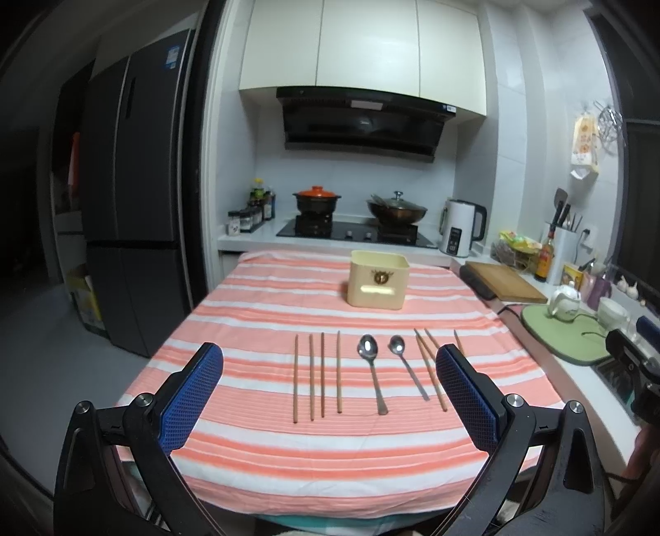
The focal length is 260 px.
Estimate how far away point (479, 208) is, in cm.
94.1
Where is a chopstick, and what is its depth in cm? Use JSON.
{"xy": [420, 341], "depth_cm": 55.6}
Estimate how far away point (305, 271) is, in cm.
90.9
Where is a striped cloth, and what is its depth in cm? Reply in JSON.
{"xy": [358, 464], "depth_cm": 27.3}
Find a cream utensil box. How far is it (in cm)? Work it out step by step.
Location: (379, 276)
Edges: (349, 277), (407, 283)
Apparent span = √((407 − 349)² + (283 − 277)²) = 58 px
Real span ≈ 15.9 cm
Distance = focal length × real span / apparent span = 260 × 15.9 / 58 = 71.3 cm
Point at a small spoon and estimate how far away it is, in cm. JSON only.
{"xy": [367, 349], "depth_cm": 50.7}
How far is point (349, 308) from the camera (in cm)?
69.5
